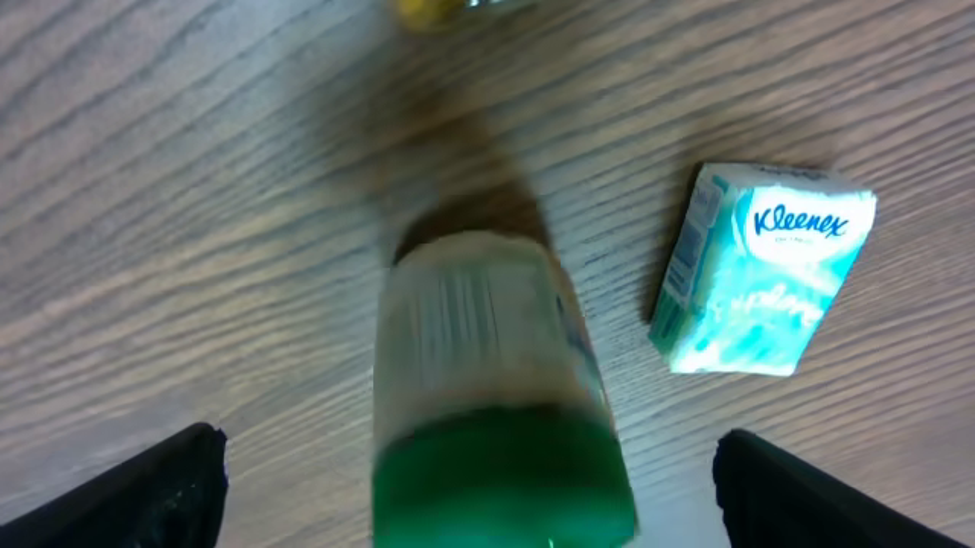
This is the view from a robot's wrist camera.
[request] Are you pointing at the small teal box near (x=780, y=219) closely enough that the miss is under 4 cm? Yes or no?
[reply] No.
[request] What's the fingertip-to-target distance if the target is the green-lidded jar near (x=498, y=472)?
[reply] 1 cm.
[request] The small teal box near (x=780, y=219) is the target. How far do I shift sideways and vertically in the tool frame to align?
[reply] Right by 9 cm; up by 2 cm.
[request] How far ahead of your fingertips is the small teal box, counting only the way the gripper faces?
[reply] 7 cm.
